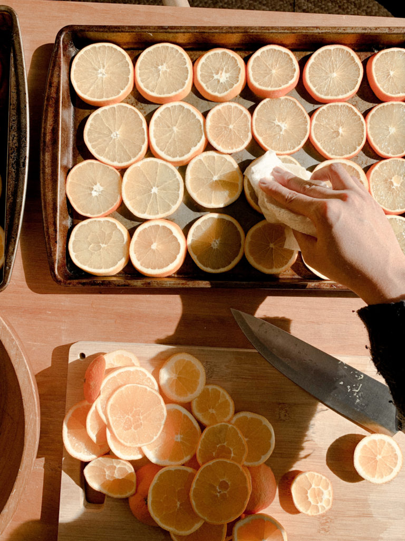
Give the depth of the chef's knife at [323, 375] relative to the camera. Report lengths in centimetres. 55.2 centimetres
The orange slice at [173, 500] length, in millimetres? 68 millimetres
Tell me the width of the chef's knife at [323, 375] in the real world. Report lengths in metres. 0.043 metres
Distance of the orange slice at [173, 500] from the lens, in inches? 21.0 inches
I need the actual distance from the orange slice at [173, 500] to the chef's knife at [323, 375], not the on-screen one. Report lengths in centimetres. 19.4 centimetres
